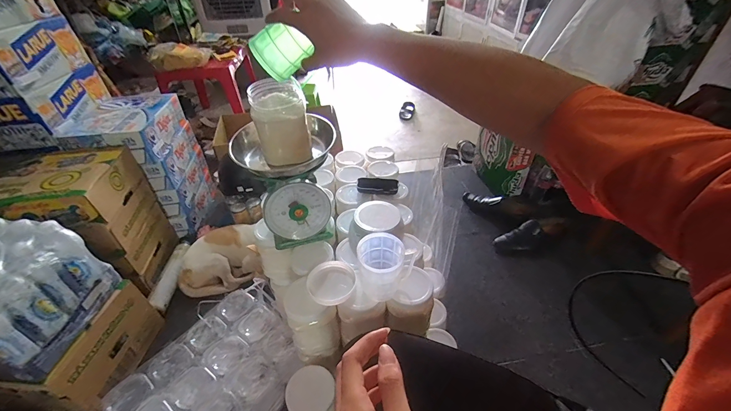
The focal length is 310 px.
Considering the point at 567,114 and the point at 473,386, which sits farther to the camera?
the point at 473,386

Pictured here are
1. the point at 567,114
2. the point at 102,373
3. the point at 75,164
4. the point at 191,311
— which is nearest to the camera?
the point at 567,114

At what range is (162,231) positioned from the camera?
3.845 ft

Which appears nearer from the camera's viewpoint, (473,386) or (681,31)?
(473,386)

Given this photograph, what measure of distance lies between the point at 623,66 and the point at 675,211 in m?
1.122

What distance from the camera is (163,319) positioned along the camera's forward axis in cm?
99.4

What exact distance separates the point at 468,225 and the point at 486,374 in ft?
3.055

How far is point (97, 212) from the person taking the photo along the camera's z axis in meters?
0.844

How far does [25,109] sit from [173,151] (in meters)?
0.389

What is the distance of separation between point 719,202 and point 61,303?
3.527 ft

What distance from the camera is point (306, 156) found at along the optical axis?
0.623m

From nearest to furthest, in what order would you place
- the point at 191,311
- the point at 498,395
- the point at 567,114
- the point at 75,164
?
1. the point at 567,114
2. the point at 498,395
3. the point at 75,164
4. the point at 191,311

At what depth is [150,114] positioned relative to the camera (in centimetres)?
110.7

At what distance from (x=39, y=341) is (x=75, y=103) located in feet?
2.720

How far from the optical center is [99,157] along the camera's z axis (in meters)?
0.941

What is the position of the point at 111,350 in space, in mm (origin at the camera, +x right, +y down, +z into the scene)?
(-664, 378, 816)

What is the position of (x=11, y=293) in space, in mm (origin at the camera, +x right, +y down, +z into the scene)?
(-702, 174, 620)

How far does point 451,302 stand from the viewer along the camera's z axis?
1038mm

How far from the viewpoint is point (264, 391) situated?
2.448 ft

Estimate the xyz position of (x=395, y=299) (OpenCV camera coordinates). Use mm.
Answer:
(55, 176, 584)

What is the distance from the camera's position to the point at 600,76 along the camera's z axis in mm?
1087

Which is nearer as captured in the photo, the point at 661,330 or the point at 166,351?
the point at 166,351

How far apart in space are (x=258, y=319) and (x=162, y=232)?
1.951ft
